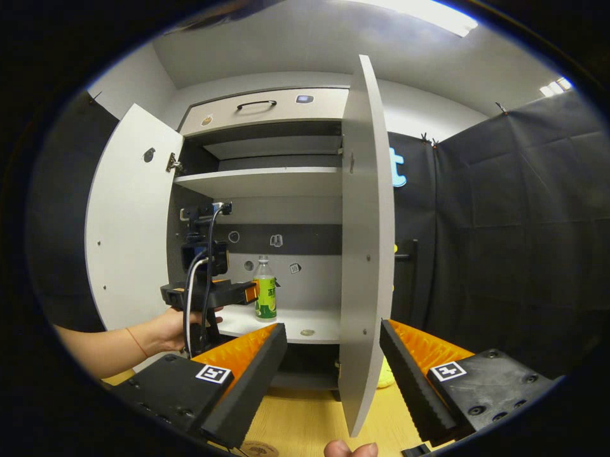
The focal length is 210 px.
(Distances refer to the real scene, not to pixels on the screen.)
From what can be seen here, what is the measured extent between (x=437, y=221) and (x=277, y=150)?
961 millimetres

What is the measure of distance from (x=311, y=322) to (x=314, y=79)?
9.534 ft

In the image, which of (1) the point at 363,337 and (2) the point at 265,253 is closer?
(1) the point at 363,337

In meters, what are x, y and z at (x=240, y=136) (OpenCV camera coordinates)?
(-0.202, -0.313, 0.540)

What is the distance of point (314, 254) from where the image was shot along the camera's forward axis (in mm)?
722

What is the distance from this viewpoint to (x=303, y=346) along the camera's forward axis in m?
0.655

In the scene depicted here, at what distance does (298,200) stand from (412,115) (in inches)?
78.46

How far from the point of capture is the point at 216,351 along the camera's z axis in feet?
0.299

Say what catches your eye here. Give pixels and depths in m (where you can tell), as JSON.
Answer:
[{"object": "open cabinet", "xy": [264, 126], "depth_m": 0.485}, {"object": "wooden worktop", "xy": [302, 421]}]

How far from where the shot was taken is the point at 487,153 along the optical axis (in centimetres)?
63.4

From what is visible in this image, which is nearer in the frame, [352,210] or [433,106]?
[352,210]

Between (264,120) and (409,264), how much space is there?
3.316 ft

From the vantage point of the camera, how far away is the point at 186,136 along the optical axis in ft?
1.553

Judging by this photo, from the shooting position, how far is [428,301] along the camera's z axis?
0.960 meters

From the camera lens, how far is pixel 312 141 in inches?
23.09

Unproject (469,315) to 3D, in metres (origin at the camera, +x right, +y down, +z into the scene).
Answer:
(0.794, 0.490, 0.667)

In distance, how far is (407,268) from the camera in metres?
0.979

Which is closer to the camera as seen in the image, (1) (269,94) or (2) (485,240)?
(1) (269,94)
